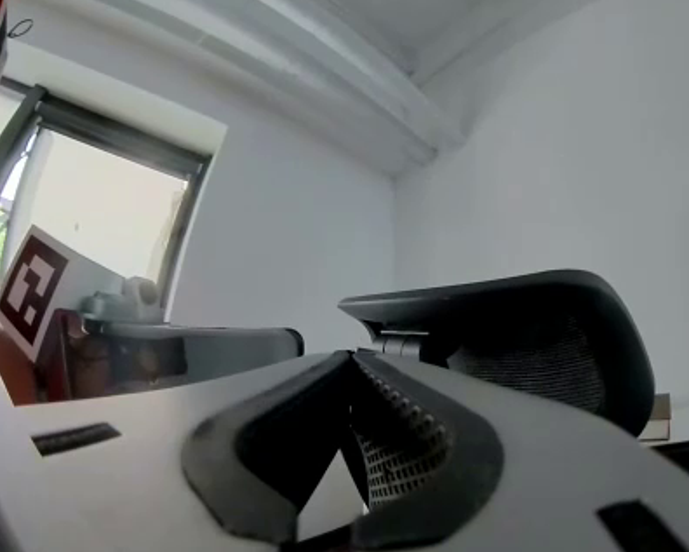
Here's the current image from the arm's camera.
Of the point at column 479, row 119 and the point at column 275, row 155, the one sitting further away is the point at column 479, row 119.
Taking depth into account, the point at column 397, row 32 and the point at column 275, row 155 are 1978 mm apart.
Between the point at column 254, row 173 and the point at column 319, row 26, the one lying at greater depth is the point at column 254, row 173.
